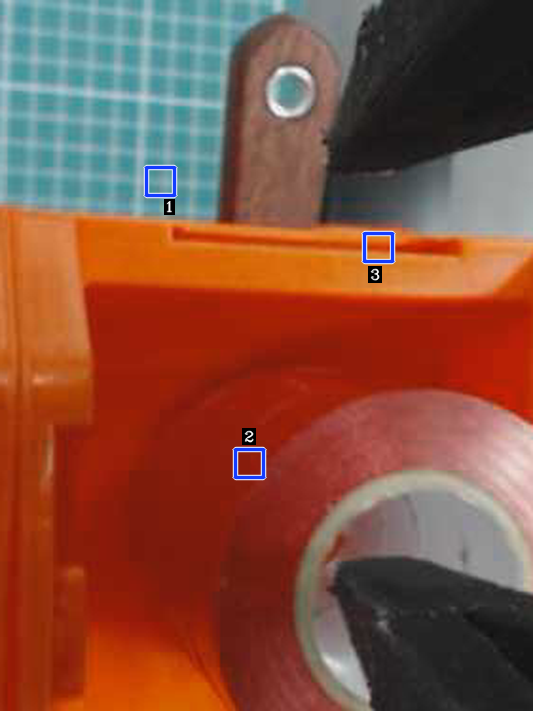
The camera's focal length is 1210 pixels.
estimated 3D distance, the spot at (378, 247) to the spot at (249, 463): 58mm
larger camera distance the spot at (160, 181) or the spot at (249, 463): the spot at (160, 181)
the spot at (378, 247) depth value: 218mm
